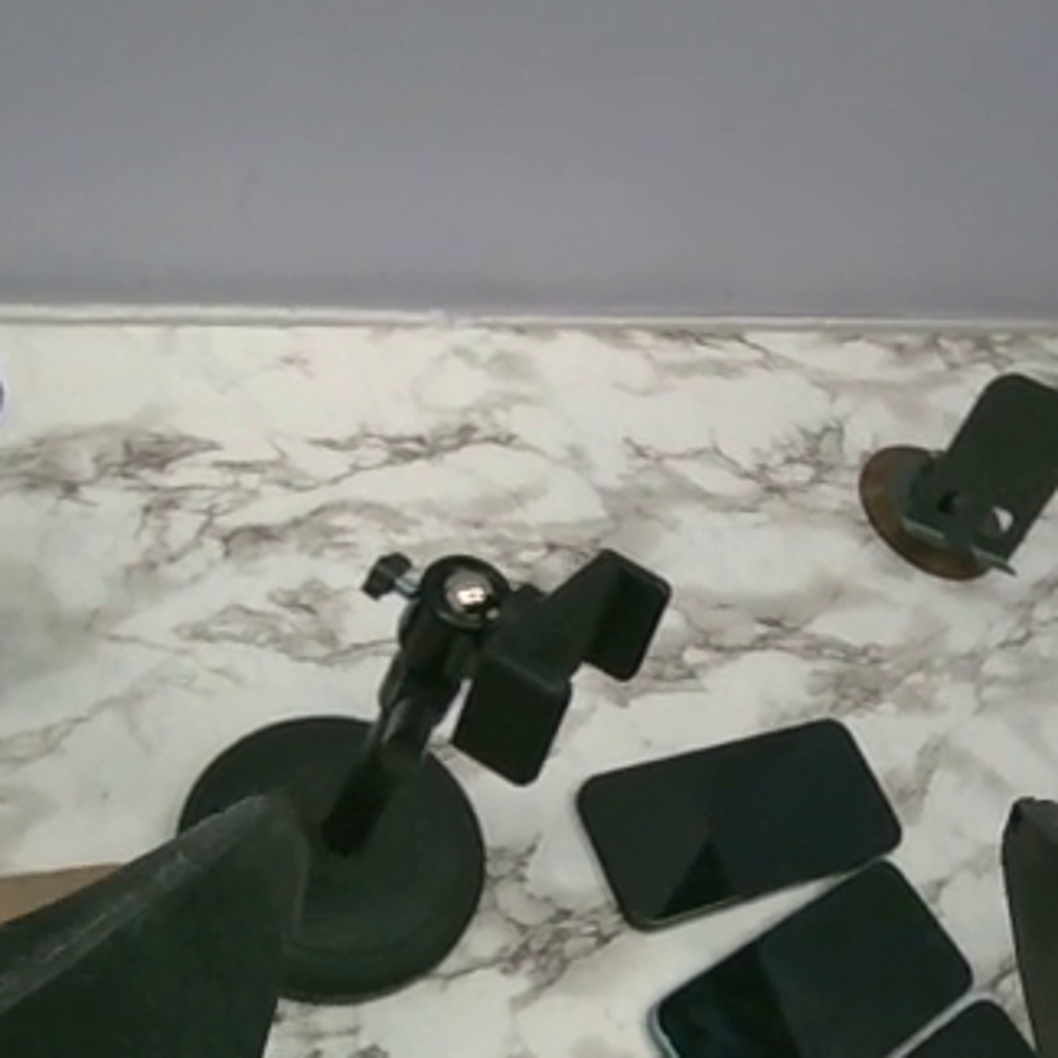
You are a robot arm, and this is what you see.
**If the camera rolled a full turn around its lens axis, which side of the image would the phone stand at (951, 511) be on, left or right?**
right

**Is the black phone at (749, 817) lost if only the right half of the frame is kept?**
no

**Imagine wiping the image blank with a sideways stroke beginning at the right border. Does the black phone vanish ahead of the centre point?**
yes

